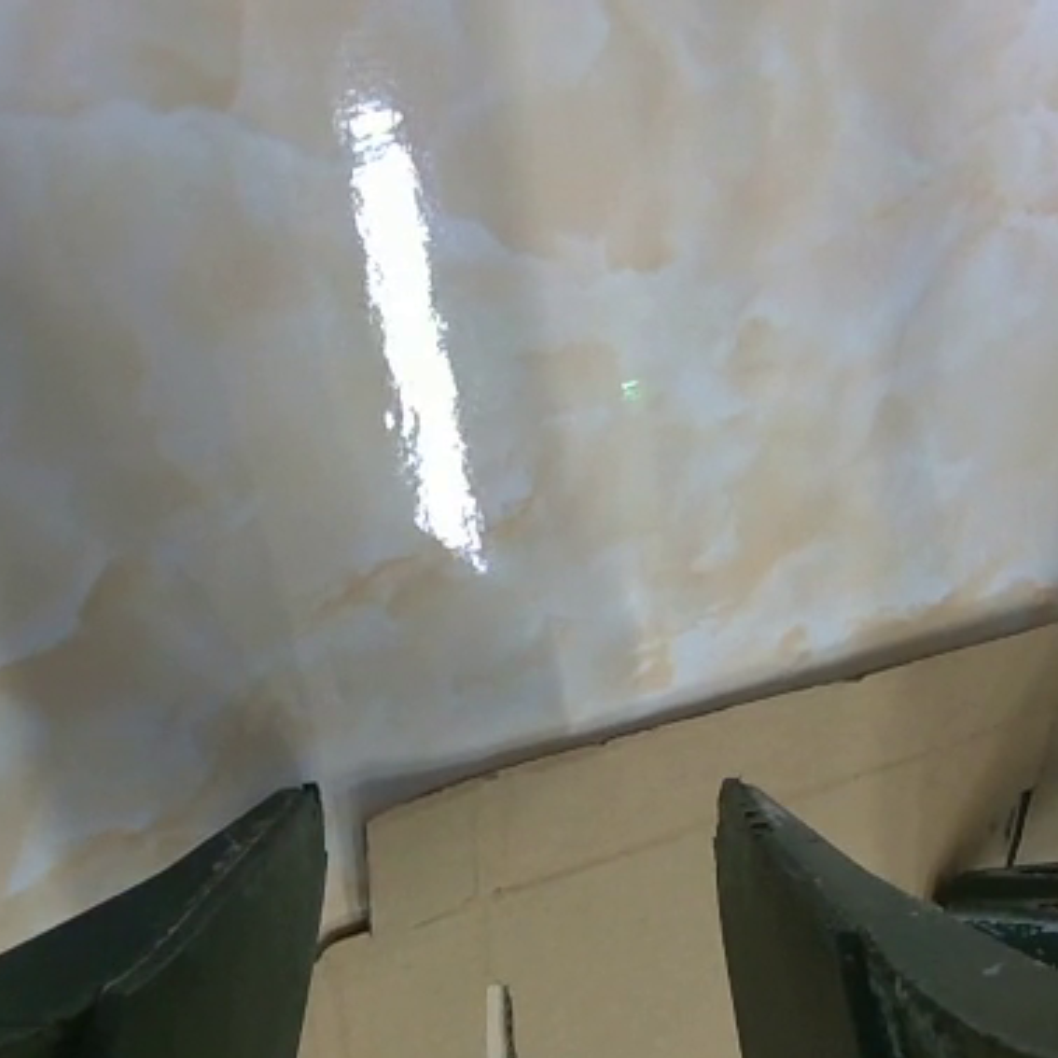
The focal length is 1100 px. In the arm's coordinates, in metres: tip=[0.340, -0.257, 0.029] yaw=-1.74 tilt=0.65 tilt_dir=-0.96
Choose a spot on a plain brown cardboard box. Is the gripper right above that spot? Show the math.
Plain brown cardboard box: pixel (544, 880)
Going straight down, the gripper lands at: (465, 765)
Gap right in the picture: about 0.013 m
Gap up in the picture: about -0.025 m
Picture right, in the arm's axes = (cos(yaw), sin(yaw)) = (cos(-1.74), sin(-1.74)) = (-0.168, -0.986)
Picture up, in the arm's axes = (-sin(yaw), cos(yaw)) = (0.986, -0.168)
Move = gap right * picture right + gap up * picture up = 0.013 * (-0.168, -0.986) + (-0.025) * (0.986, -0.168) = (-0.027, -0.009) m
New position = tip + move = (0.340, -0.257) + (-0.027, -0.009) = (0.313, -0.266) m
Distance to move = sqrt((-0.027)^2 + (-0.009)^2) = 0.028 m
Lined up (within 0.02 m)? 0.028 >= 0.02, so no
